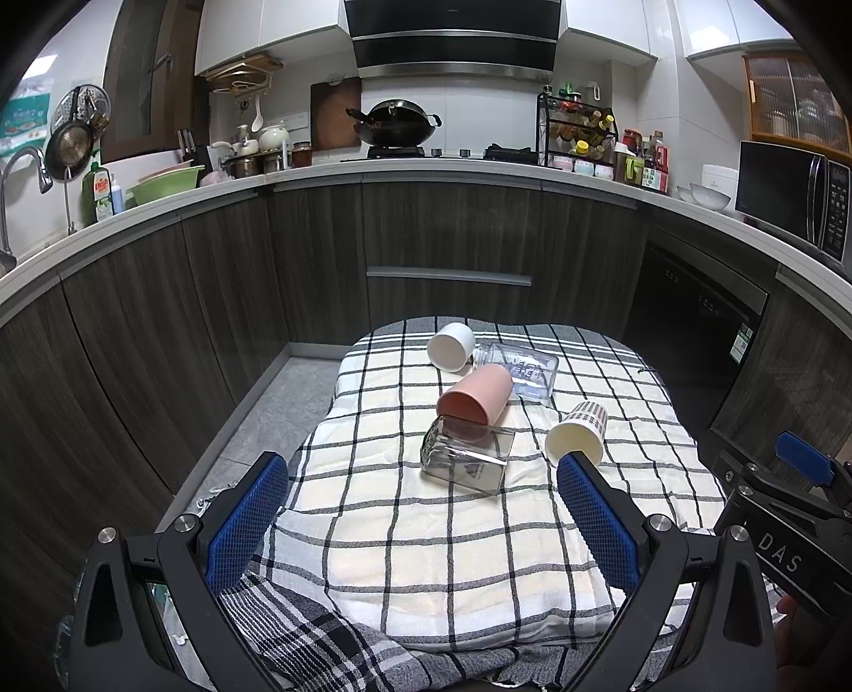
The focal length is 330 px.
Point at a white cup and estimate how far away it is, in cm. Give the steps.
Location: (451, 347)
Edge pixels: (434, 365), (470, 329)
Size in the image = √((470 - 434)² + (365 - 329)²) = 51 px
True size ≈ 8.4 cm
Depth = focal length × true size / size in the image = 330 × 8.4 / 51 = 54.4 cm
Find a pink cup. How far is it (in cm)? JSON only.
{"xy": [480, 397], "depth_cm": 37.9}
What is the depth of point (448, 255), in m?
1.090
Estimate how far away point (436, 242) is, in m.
1.067
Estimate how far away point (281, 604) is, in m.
0.207
